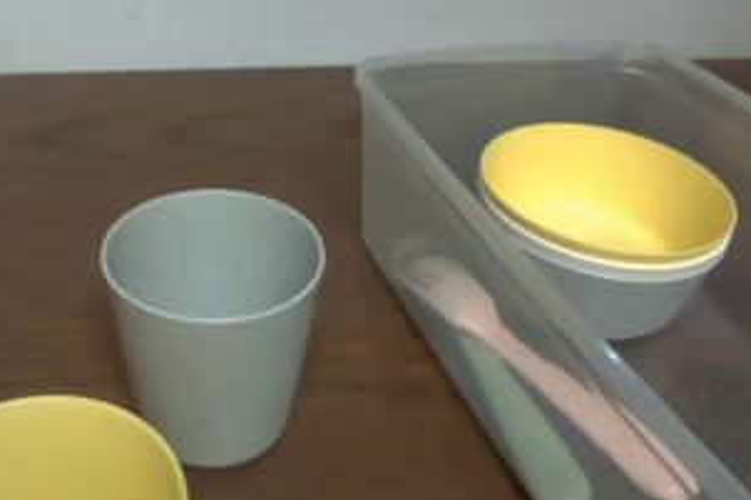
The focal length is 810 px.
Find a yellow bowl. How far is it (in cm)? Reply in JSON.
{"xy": [598, 187], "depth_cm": 42.5}
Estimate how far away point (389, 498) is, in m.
0.302
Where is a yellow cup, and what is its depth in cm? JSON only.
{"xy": [83, 498], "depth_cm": 23.2}
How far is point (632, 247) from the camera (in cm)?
41.2
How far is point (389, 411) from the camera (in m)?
0.339
